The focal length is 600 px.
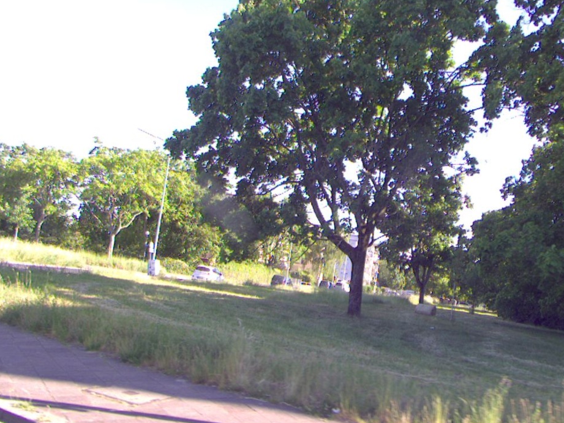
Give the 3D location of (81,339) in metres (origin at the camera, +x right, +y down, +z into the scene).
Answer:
(-2.99, 1.86, 9.36)

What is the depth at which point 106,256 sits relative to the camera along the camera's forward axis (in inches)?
2423

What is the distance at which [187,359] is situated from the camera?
8.02 m

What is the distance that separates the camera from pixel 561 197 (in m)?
17.7

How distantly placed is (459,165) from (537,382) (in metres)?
11.2

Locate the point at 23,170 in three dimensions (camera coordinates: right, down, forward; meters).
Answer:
(-23.43, -3.40, 59.70)

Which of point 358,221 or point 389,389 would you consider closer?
point 389,389

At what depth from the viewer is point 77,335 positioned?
9533 millimetres

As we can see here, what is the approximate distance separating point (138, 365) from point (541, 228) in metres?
13.8

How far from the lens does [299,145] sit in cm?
2571

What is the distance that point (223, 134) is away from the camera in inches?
906

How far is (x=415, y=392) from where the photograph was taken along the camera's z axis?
7.59 metres

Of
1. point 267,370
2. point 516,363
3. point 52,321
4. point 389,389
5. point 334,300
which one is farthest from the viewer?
point 334,300

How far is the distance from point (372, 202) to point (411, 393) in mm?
20441

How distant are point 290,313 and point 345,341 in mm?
7893

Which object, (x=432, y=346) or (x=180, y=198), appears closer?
(x=432, y=346)

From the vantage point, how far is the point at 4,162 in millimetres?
61686

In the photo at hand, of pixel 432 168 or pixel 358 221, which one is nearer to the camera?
pixel 432 168

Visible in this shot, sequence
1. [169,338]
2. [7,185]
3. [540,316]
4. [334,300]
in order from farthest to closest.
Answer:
[7,185]
[540,316]
[334,300]
[169,338]

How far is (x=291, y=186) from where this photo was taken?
101 ft

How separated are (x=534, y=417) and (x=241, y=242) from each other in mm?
17107

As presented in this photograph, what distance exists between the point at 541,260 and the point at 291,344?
733 cm

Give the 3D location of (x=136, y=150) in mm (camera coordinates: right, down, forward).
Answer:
(-13763, -5499, 61673)
